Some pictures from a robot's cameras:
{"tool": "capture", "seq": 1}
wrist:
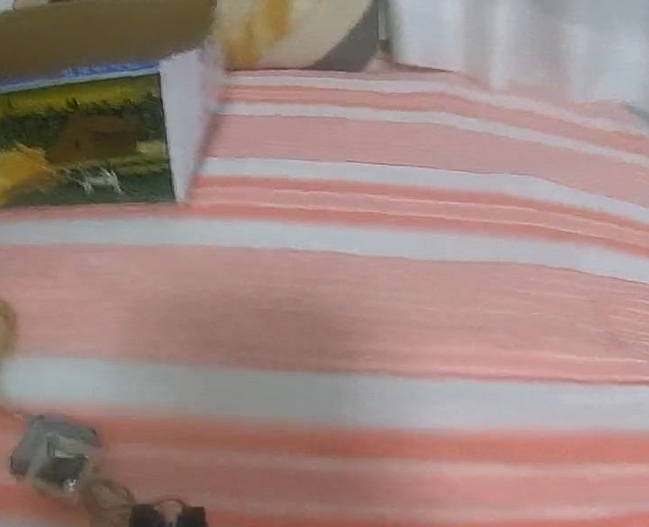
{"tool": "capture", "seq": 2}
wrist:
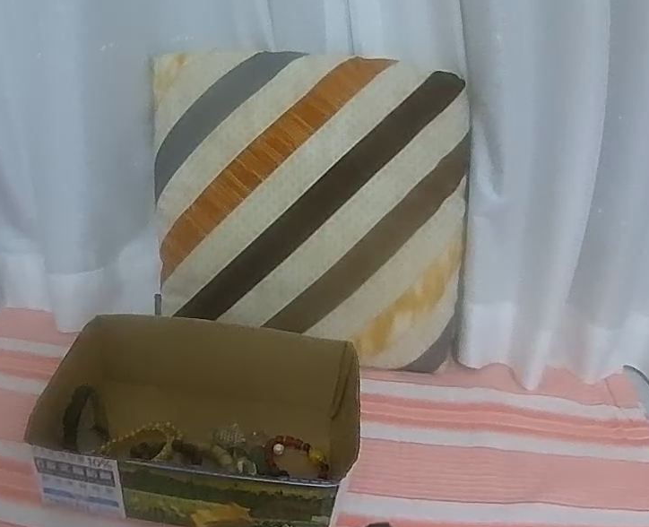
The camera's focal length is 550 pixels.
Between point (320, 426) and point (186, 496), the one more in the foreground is point (186, 496).
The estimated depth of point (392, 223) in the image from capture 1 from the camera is 304mm.
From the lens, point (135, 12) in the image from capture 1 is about 400mm away.
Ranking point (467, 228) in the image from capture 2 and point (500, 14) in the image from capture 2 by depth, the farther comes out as point (467, 228) in the image from capture 2.
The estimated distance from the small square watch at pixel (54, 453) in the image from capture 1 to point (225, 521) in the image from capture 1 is 60mm.
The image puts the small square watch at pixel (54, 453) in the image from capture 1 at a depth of 151mm.
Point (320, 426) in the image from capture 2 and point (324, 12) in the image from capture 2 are 493mm apart.
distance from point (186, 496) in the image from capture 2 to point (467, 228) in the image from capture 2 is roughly 464mm
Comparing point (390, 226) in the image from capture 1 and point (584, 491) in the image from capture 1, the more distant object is point (390, 226) in the image from capture 1.
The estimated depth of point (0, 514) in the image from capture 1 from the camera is 140mm.
